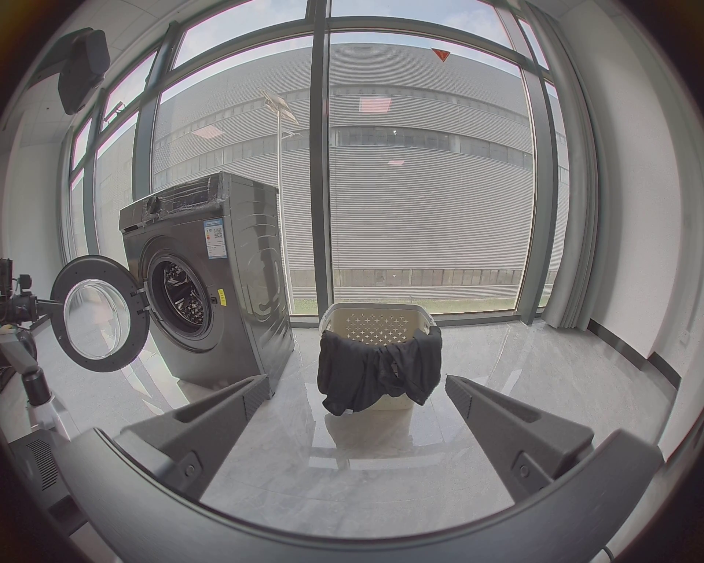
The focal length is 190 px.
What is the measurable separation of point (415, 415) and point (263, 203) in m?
0.985

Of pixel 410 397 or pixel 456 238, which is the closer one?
pixel 410 397

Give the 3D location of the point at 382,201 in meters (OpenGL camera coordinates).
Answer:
(0.174, 0.455, -1.022)

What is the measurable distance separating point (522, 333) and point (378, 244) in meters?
1.172

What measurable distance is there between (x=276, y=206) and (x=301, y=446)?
936mm

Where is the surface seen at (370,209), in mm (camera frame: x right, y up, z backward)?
(104, 411, -1039)

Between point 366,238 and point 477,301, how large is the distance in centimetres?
91.8

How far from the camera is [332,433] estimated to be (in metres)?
0.557

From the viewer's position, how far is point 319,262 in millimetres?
990

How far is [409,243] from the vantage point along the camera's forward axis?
1.099m

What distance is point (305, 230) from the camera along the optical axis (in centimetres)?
107.1

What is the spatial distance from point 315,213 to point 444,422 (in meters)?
1.064

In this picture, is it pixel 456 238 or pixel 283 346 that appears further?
pixel 456 238

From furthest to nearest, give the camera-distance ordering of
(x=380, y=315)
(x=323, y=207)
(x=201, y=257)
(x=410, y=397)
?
(x=323, y=207) > (x=380, y=315) > (x=410, y=397) > (x=201, y=257)

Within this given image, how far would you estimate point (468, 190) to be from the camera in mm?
976

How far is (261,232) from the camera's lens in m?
0.643

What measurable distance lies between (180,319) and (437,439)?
108.5cm

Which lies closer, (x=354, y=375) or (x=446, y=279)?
(x=354, y=375)

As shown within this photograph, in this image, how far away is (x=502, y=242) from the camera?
3.512 feet

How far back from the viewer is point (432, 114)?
822mm

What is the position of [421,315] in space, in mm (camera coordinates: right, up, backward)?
(267, -129, -711)

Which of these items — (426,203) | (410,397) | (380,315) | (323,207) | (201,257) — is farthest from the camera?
(426,203)

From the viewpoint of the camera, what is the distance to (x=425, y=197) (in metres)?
1.004
